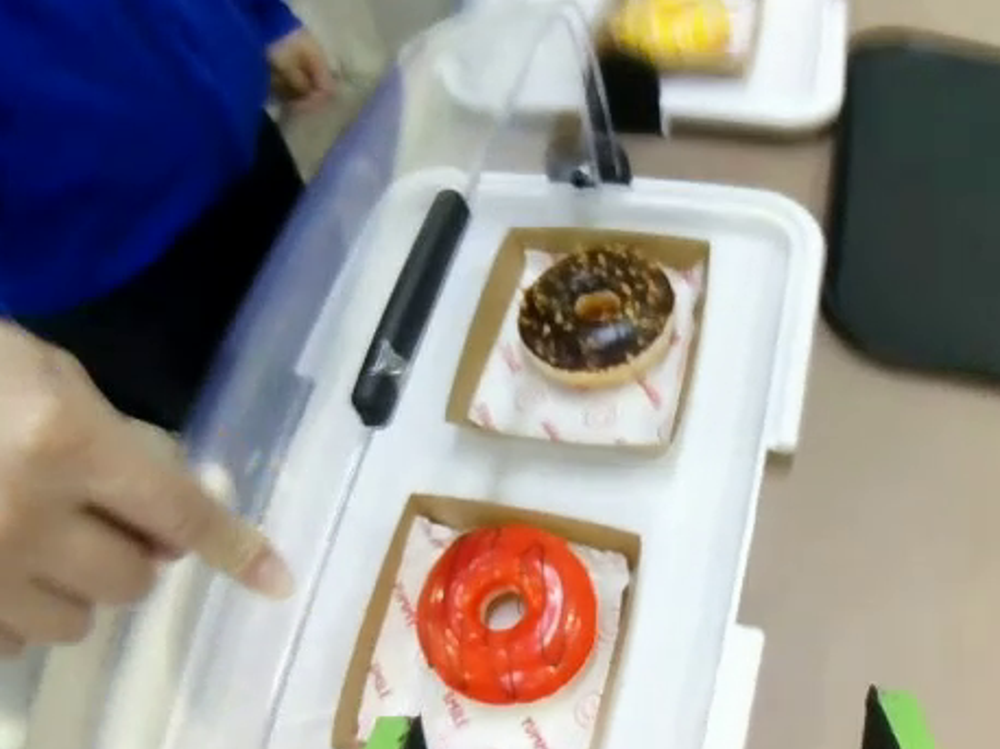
Determine the physical width of the donut located at (525, 662). I need it in inches. A rough figure will do.
Answer: 4 inches
Please report the distance between the lens and the donut located at (525, 662). I need it in inches. A rough figure will do.
Answer: 14 inches
